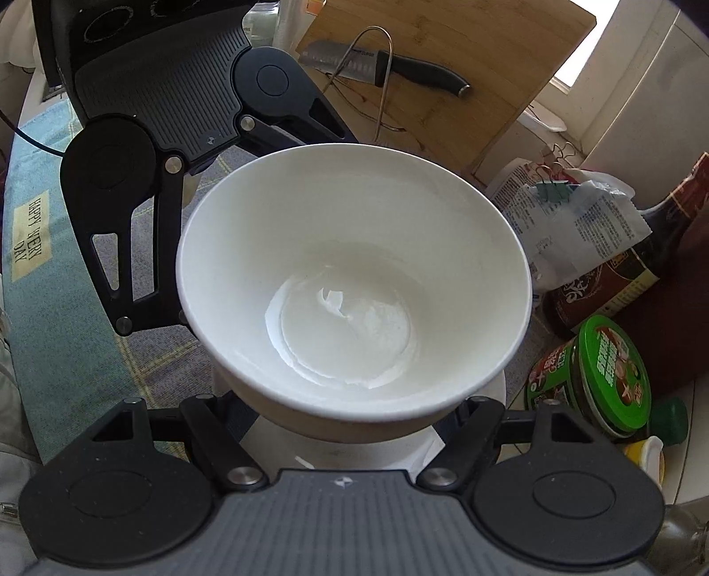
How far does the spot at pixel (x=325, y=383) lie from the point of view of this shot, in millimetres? 114 millimetres
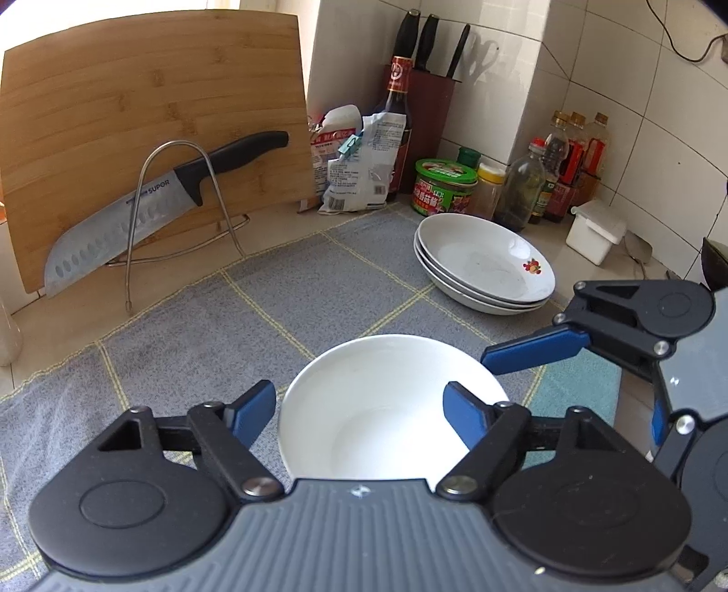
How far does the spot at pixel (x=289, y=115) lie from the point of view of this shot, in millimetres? 349 millimetres
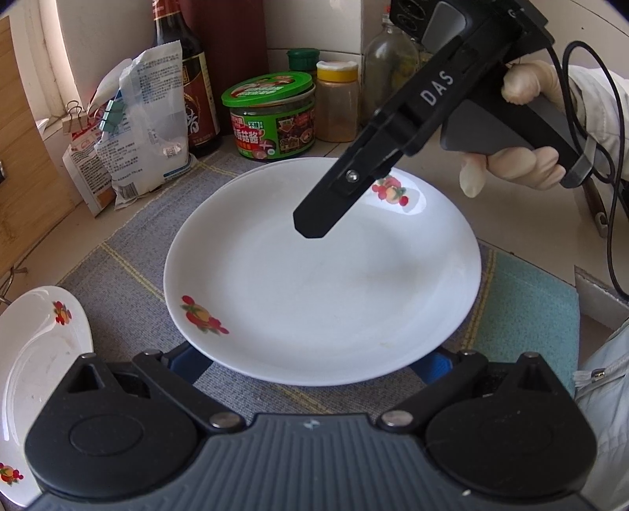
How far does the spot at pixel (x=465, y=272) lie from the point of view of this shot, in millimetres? 131 millimetres
